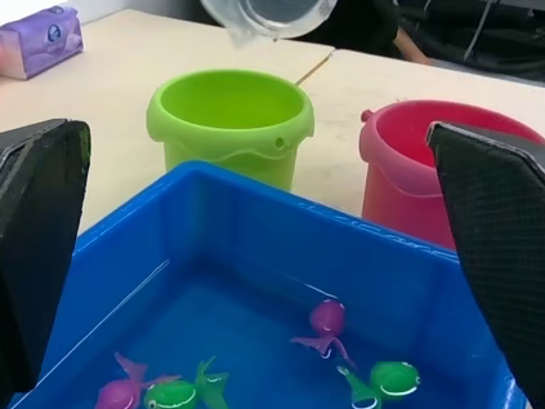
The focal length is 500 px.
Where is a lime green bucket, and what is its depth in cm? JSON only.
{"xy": [240, 138], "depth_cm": 32.4}
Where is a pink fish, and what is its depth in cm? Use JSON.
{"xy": [327, 316], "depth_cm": 27.0}
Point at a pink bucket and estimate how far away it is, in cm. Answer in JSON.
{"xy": [402, 191], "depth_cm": 27.0}
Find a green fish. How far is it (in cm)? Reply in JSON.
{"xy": [173, 400], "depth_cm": 22.9}
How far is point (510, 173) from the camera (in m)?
0.073
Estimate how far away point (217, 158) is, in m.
0.326
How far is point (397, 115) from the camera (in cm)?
32.2
